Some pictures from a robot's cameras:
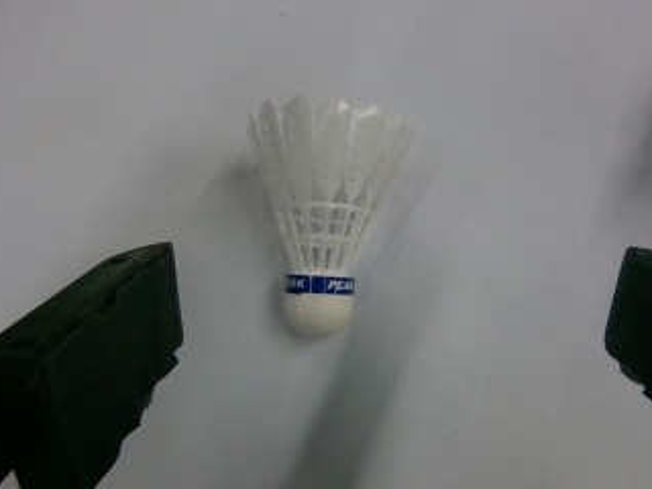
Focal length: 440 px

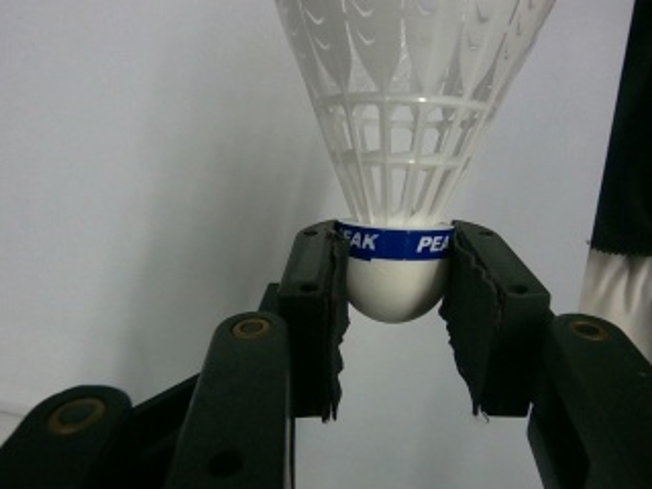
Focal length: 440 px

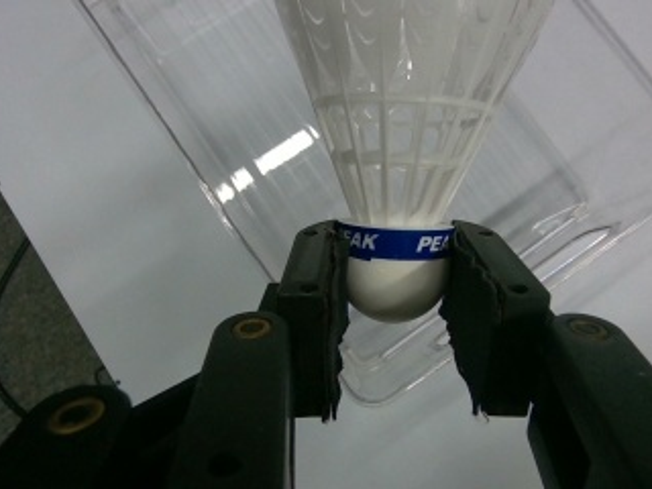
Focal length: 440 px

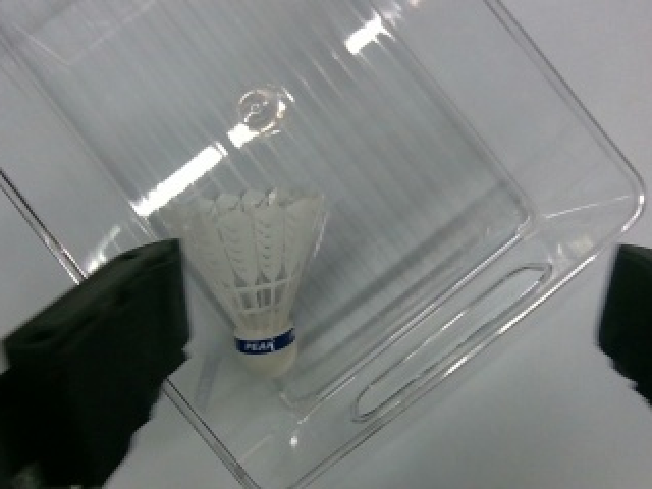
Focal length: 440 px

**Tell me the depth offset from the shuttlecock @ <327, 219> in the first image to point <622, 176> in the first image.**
56 millimeters

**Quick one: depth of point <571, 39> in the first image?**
235 millimeters

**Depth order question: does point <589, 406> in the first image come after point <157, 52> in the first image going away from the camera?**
Nope

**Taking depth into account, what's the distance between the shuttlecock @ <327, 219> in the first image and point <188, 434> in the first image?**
90 millimeters

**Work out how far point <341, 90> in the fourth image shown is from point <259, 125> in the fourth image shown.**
43 millimeters

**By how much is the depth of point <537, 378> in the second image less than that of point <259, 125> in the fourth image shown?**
142 millimeters

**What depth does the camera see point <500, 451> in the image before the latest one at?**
216 millimeters

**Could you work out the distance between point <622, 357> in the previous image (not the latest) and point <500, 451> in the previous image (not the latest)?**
184 millimeters

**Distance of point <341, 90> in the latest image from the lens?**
213 millimeters

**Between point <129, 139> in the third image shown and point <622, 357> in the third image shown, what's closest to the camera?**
Point <622, 357> in the third image shown

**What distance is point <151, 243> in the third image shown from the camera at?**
236 millimeters

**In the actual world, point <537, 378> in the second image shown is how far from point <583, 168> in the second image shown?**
199 millimeters

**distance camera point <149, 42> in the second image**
242 millimeters

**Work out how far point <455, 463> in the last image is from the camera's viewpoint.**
210 millimeters

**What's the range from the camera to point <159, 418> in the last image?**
215 millimeters

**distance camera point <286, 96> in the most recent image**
215 millimeters

